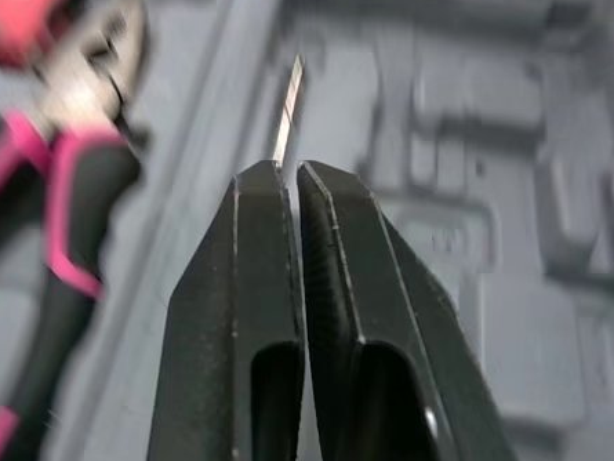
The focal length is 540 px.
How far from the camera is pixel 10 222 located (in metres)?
0.13

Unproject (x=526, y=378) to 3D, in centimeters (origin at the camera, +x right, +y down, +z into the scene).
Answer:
(4.4, 3.0, 11.3)

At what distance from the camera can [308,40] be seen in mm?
170

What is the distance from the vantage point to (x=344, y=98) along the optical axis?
0.16 metres

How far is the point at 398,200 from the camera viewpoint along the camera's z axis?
14.4cm

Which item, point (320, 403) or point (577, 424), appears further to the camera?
point (577, 424)

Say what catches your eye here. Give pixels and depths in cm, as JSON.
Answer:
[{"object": "thin metal shaft", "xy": [293, 105], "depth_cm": 15.6}]

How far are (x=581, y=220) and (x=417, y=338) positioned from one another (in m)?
0.10

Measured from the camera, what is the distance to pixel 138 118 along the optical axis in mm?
148

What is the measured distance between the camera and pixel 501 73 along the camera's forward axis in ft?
0.51

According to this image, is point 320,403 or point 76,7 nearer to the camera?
point 320,403

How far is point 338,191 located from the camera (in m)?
0.08

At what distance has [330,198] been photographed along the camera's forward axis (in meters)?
0.08

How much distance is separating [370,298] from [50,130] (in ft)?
0.35

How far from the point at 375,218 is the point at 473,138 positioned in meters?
0.09

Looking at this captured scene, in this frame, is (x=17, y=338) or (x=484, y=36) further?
(x=484, y=36)

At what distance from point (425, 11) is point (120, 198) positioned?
0.374 ft

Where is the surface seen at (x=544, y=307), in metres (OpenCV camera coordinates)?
(0.052, 0.017, 0.123)
